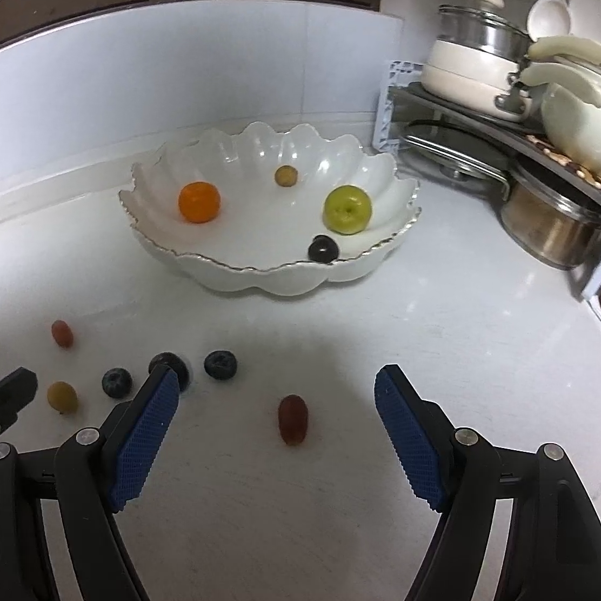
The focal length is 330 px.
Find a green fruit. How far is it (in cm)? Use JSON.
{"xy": [347, 209], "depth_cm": 30.4}
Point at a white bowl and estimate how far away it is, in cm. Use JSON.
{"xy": [217, 268], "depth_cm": 20.5}
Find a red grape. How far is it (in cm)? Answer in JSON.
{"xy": [292, 419], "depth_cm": 18.5}
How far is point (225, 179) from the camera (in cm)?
38.8
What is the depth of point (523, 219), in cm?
32.8
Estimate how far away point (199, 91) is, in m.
0.399
